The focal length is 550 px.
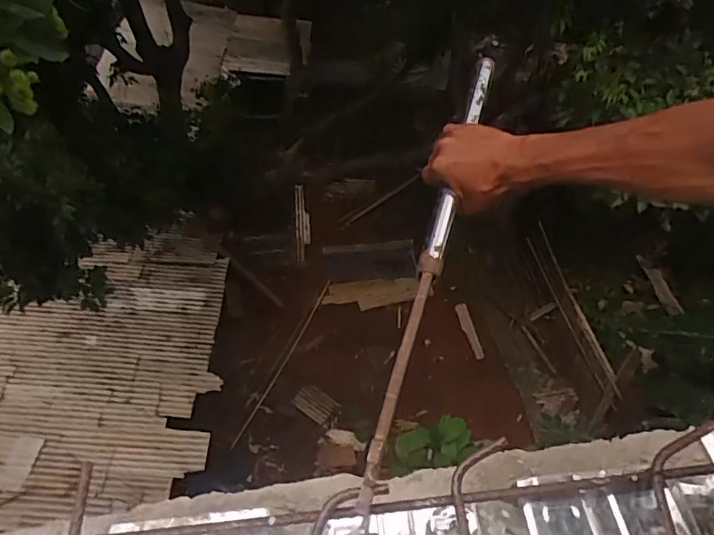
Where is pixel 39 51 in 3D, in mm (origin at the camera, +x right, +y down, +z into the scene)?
(-748, -509, 1289)

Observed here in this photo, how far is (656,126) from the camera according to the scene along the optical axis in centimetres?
44.5

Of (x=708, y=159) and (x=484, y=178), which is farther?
(x=484, y=178)

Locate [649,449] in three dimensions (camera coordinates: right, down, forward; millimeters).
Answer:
(287, 178, 537)

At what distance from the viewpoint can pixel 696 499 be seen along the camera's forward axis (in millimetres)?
510

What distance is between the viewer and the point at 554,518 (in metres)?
0.451

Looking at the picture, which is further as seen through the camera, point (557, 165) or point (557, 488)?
point (557, 165)

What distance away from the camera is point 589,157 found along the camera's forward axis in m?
0.487

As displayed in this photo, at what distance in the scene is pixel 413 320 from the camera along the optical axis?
491 mm

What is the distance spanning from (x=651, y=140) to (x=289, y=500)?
444mm

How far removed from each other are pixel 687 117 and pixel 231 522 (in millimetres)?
478

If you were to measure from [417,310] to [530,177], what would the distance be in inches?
6.91

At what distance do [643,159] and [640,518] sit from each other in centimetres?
29.5

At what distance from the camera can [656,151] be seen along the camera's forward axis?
17.34 inches

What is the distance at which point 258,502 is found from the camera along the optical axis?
0.501 metres

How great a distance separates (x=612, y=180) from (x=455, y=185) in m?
0.159

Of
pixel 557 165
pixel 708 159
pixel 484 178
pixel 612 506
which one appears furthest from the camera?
pixel 484 178

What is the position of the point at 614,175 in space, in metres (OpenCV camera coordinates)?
(0.225, -0.080, 0.478)

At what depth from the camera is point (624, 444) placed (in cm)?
54.5

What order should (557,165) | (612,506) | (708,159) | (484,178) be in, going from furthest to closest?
(484,178)
(557,165)
(612,506)
(708,159)

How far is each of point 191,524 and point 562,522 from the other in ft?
0.982

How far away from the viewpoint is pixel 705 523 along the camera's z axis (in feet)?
1.620

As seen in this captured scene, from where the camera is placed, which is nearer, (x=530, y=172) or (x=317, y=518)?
(x=317, y=518)
